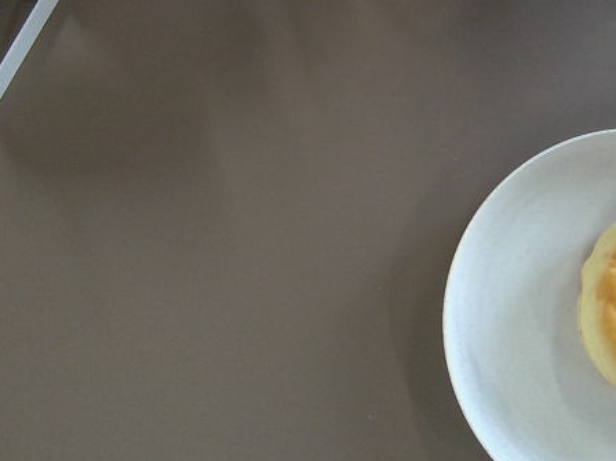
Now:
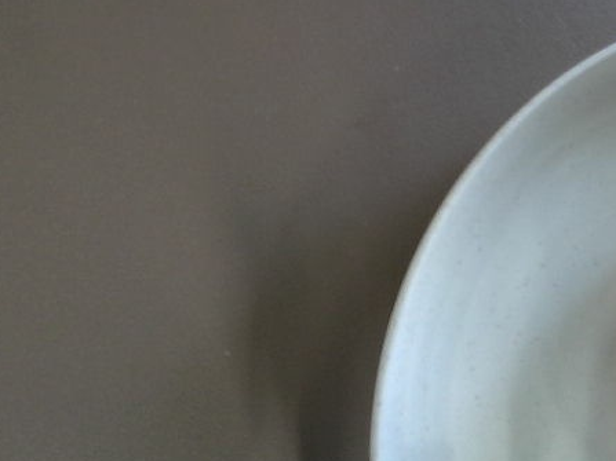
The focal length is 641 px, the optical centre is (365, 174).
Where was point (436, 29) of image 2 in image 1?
[473, 141]
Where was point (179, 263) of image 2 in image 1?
[359, 248]
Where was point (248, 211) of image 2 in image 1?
[389, 225]
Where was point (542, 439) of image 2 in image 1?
[529, 335]
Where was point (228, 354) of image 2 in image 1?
[380, 289]
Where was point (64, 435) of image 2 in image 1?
[311, 322]
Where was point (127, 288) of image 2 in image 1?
[337, 259]
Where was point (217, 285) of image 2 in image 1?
[375, 258]
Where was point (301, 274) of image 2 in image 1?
[412, 254]
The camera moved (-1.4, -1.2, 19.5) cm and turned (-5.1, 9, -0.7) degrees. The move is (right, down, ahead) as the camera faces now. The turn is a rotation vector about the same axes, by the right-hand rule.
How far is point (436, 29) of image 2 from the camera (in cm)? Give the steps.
In image 1: (473, 141)
Lens distortion: small
With the camera's turn undone = (473, 141) rotated by (5.1, -9, 0.7) degrees = (372, 85)
Shift in x = 372 − 436 = -64 px
Pixels from centre = 372 − 365 = 7 px
Depth = (focal length × move right − pixels from centre × move ahead) ÷ shift = (641 × (-1.4) − 7 × 19.5) ÷ (-64) = (-897.4 − 136.5) ÷ (-64) = -1033.9 ÷ (-64) = 16.2 cm
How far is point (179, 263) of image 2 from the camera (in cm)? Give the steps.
In image 1: (359, 248)
Lens distortion: small
With the camera's turn undone = (359, 248) rotated by (5.1, -9, 0.7) degrees = (257, 190)
Shift in x = 257 − 179 = 78 px
Pixels from centre = 257 − 365 = -108 px
Depth = (focal length × move right − pixels from centre × move ahead) ÷ shift = (641 × (-1.4) − (-108) × 19.5) ÷ 78 = (-897.4 − (-2106)) ÷ 78 = 1208.6 ÷ 78 = 15.5 cm
